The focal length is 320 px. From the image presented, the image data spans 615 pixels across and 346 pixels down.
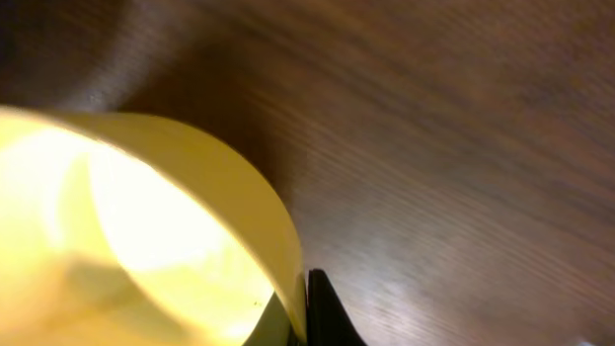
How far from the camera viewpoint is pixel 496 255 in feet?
0.425

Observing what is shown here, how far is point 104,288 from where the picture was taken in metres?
0.128

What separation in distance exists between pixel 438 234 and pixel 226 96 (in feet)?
0.310

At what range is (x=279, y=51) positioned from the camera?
9.9 cm

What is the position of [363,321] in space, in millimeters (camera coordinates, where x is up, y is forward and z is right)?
(-67, 144, 25)

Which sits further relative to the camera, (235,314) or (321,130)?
(235,314)

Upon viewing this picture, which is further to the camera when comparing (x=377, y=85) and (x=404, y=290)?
(x=404, y=290)

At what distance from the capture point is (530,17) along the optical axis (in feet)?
0.311

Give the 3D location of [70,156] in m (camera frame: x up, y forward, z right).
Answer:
(0.006, 0.110, -0.082)

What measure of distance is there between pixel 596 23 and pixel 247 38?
0.345 ft

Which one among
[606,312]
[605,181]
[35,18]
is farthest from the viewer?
[606,312]

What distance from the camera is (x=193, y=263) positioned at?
12.8 centimetres

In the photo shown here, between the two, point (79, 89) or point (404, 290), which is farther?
point (404, 290)

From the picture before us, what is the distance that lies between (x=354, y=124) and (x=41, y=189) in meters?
0.110

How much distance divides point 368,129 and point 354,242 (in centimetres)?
4.6

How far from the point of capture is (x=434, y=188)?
0.118m

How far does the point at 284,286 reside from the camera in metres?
0.077

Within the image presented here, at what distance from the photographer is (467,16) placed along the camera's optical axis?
9.5cm

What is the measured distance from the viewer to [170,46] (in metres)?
0.099

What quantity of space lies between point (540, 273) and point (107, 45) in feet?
0.600

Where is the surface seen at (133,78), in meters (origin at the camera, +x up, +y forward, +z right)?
(0.030, 0.103, -0.056)

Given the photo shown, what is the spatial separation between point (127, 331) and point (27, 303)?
3.6 cm

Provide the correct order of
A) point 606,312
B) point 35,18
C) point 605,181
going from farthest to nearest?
point 606,312
point 605,181
point 35,18
